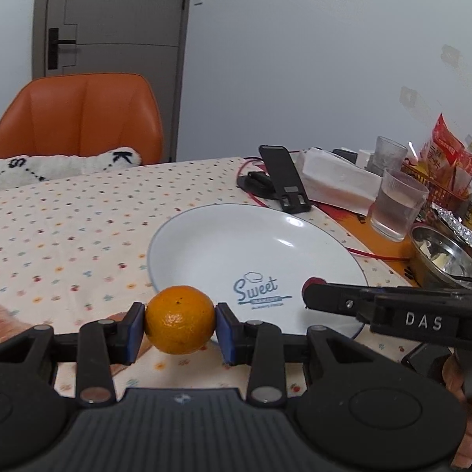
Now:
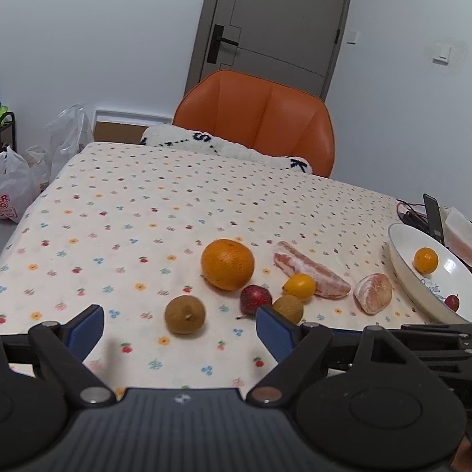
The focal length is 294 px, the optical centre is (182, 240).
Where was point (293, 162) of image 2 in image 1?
[115, 156]
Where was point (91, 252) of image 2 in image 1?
out of view
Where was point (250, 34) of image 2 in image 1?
[87, 27]
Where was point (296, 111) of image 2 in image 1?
[114, 97]
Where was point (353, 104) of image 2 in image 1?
[210, 65]
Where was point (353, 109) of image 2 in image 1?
[210, 71]
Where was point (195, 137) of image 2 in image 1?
[11, 165]
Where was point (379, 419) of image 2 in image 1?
on the gripper
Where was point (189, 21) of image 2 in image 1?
[22, 34]
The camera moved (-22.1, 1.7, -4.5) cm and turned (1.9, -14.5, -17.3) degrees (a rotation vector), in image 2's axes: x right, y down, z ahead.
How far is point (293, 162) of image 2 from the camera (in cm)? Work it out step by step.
Match in image 1: (115, 156)
Lens distortion: too large to triangulate
Estimated depth ≈ 72.7 cm
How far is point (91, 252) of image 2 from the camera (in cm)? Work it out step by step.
Match in image 1: out of view, so can't triangulate
Estimated depth ≈ 24.0 cm
